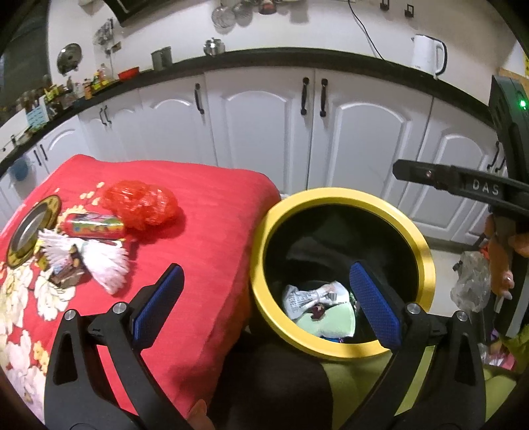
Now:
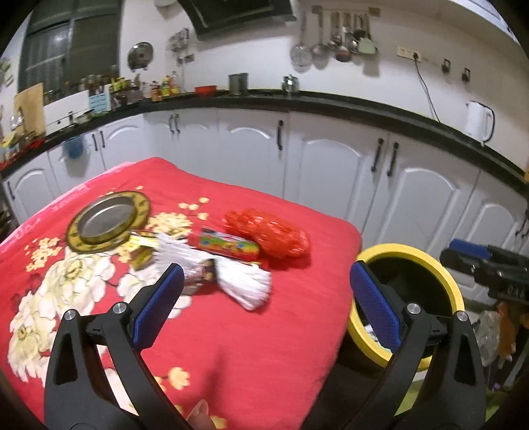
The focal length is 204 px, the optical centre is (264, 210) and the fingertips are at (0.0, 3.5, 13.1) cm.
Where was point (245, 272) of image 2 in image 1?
[102, 252]
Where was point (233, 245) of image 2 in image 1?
[100, 225]
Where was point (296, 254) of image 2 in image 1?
[157, 222]
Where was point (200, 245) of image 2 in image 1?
[75, 233]
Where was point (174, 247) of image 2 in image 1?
[51, 240]
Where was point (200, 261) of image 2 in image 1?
[69, 249]
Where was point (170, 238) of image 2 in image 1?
[50, 233]
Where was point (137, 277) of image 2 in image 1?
[44, 277]
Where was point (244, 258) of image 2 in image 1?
[113, 236]
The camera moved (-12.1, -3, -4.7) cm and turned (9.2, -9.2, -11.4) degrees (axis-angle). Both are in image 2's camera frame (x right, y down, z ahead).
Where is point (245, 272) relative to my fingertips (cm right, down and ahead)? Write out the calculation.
Same point in image 1: (102, 252)
Lens distortion: too large to triangulate
Depth ≈ 21.6 cm
Right of the camera ≈ -2.1 cm
Down from the camera ≈ 6.7 cm
Offset = (right, down, depth) − fingertips = (-2.1, 6.7, 21.6) − (0.0, 3.5, 13.1) = (-2.1, 3.2, 8.5) cm
Would the fingertips close on that exact spot? no
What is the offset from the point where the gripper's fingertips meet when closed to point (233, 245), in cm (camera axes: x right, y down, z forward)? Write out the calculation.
Same point in image 1: (100, 225)
Lens distortion: too large to triangulate
Depth ≈ 25.0 cm
Right of the camera = (x − centre x) × depth / focal length = (233 − 264) × 25.0 / 204 = -3.8 cm
Down from the camera = (y − centre y) × depth / focal length = (245 − 210) × 25.0 / 204 = 4.3 cm
Offset = (right, down, depth) − fingertips = (-3.8, 4.3, 25.0) − (0.0, 3.5, 13.1) = (-3.8, 0.8, 11.9) cm
Would the fingertips close on that exact spot? no
